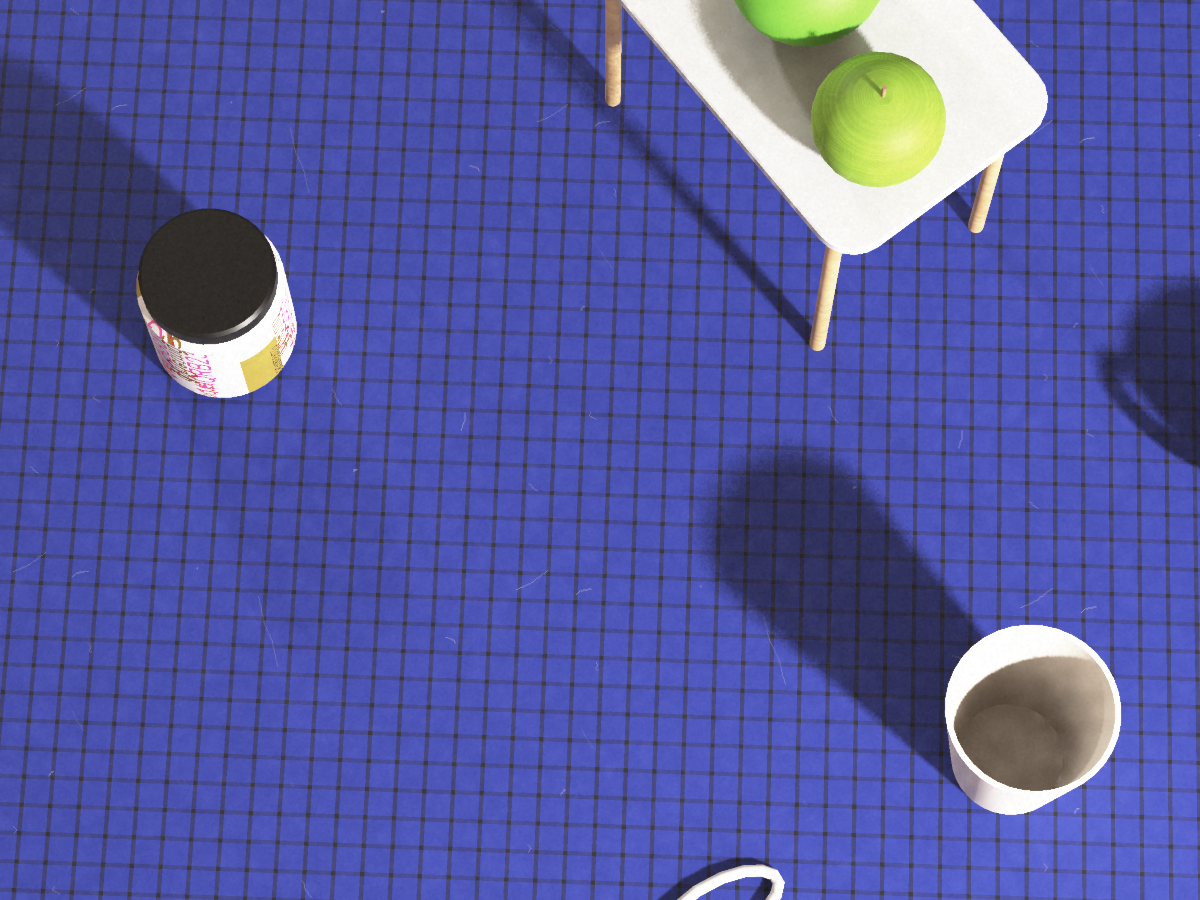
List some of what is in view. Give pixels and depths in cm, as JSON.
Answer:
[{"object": "jar", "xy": [216, 303], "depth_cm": 193.2}]

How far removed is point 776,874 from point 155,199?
20.87 inches

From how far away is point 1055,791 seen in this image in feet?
6.034

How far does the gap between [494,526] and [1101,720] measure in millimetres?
360

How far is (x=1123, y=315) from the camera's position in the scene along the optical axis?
203.8 centimetres

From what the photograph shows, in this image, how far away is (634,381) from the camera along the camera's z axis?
6.648 feet

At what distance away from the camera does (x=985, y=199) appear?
6.568ft

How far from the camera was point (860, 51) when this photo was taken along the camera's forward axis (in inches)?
73.46

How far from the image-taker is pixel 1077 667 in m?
1.884

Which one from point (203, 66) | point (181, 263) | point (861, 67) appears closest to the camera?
point (861, 67)

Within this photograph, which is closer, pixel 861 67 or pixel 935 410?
pixel 861 67

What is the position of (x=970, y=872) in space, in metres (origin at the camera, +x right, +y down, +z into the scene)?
(0.202, 0.230, 1.943)

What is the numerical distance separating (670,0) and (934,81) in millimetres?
145

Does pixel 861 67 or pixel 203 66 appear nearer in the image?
pixel 861 67

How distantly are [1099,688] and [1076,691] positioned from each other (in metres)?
0.033

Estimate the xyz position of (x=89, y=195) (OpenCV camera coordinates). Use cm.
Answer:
(-29.5, -14.7, 206.0)

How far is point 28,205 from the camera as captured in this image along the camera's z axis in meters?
2.058

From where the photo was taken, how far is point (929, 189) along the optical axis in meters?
1.843
